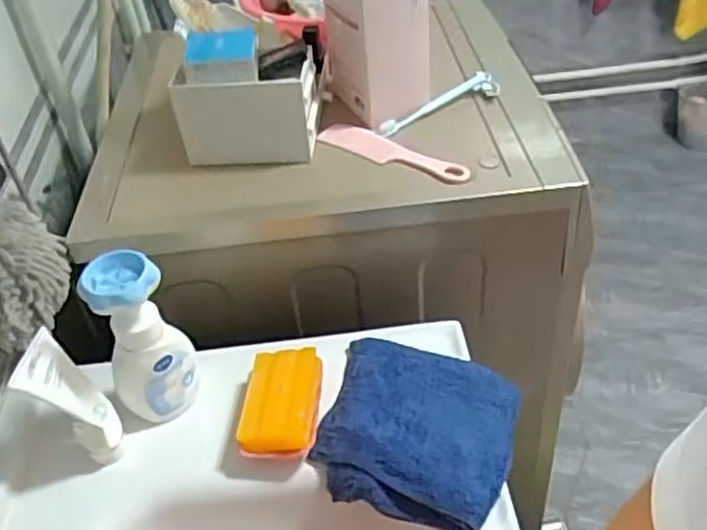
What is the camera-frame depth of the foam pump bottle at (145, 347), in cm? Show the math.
Edge pixels: (108, 251), (174, 419)
Physical span across the view ≈ 18.1 cm
Span in the image = √((174 - 108)² + (419 - 251)²) = 180 px
Focal length ≈ 710 px
Depth = focal length · physical span / span in the image = 710 · 18.1 / 180 = 71.4 cm
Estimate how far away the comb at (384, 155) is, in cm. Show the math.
Edge pixels: (324, 129), (465, 181)
Physical span across the view ≈ 18.4 cm
Span in the image = √((465 - 324)² + (181 - 129)²) = 150 px
Depth = focal length · physical span / span in the image = 710 · 18.4 / 150 = 87.1 cm
